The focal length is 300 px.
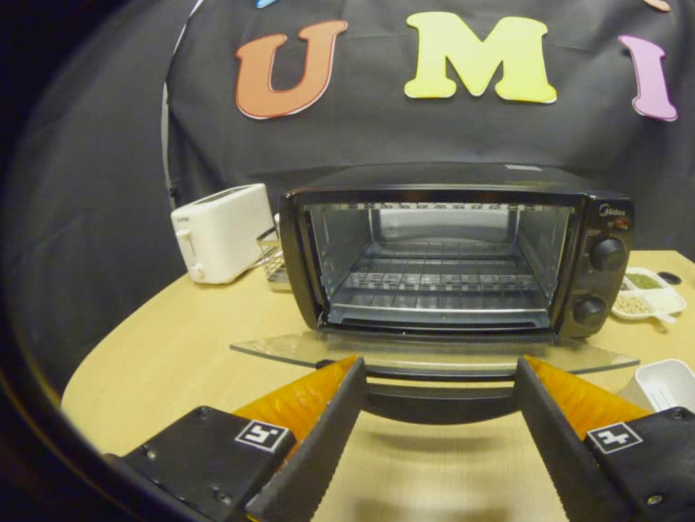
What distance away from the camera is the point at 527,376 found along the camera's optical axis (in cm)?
10.7

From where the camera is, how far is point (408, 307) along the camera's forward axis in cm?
32.3

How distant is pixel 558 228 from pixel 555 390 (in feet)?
0.705

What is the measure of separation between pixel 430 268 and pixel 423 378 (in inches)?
10.63

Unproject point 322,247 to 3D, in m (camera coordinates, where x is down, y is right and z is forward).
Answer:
(-0.016, -0.027, 0.318)

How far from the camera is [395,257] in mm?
437

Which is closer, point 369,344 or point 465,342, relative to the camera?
point 465,342

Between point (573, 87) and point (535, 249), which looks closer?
point (535, 249)

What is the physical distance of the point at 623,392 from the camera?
0.504 ft

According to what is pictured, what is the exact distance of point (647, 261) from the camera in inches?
14.25

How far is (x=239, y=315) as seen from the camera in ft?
1.411

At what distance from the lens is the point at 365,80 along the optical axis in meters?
0.559

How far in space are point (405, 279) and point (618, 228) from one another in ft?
0.861

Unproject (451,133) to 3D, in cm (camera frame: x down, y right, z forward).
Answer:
(-31.7, 20.5, 55.4)

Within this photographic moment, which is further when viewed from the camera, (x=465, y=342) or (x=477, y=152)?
(x=477, y=152)

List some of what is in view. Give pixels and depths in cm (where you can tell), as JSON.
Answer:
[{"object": "white toaster", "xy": [223, 231], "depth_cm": 50.3}, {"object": "small white dish", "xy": [667, 384], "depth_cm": 12.7}, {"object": "toaster oven", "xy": [456, 257], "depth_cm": 42.2}, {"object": "divided plate", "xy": [649, 291], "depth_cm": 26.5}, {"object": "worktop", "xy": [162, 345]}]

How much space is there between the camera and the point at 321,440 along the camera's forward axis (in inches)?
3.32

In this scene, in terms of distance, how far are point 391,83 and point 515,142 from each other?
1.060ft
